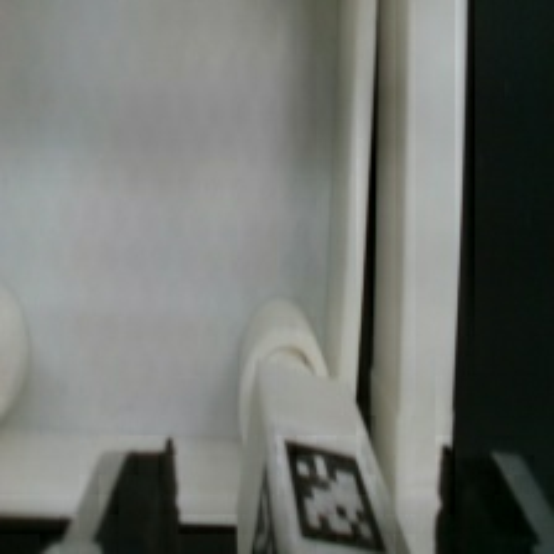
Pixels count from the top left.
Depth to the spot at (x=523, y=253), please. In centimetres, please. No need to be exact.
17 centimetres

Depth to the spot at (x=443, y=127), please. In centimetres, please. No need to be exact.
14 centimetres

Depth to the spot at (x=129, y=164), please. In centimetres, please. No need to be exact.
15 centimetres

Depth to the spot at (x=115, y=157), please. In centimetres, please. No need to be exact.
15 centimetres

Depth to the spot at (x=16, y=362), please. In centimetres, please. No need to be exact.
15 centimetres

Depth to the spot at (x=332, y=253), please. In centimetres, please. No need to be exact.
16 centimetres

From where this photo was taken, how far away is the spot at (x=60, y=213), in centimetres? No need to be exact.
15 centimetres

